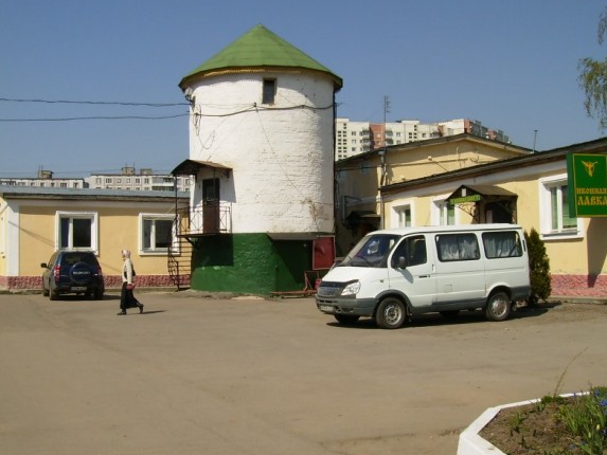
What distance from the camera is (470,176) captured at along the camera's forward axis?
84.5 ft

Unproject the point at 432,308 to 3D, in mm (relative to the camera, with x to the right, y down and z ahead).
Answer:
(2849, 1787, 17026)

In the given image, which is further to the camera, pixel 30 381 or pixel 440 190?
pixel 440 190

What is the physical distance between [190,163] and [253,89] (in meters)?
3.78

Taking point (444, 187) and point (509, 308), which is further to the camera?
point (444, 187)

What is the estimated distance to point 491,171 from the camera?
24724 mm

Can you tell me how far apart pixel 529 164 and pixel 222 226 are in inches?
469

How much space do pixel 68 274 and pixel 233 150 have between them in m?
7.87

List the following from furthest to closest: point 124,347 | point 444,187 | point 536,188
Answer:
point 444,187
point 536,188
point 124,347

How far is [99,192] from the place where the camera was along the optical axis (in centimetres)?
3296

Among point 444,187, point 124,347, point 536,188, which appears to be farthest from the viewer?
point 444,187

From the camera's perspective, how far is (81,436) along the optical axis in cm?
731

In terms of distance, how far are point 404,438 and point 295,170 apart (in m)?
22.4

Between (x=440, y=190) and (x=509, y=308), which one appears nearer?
(x=509, y=308)

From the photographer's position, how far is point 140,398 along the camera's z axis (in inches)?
362

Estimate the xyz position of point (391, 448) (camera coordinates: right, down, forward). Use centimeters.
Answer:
(81, 204, 714)

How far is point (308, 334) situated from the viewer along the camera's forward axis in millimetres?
15823

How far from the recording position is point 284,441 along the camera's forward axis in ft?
23.8

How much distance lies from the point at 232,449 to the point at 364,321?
1160 centimetres

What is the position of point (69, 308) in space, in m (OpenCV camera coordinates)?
(-7.12, 2.46, 23.09)

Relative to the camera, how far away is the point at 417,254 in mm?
17004

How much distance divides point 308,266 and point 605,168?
12.7 meters

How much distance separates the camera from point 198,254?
1216 inches
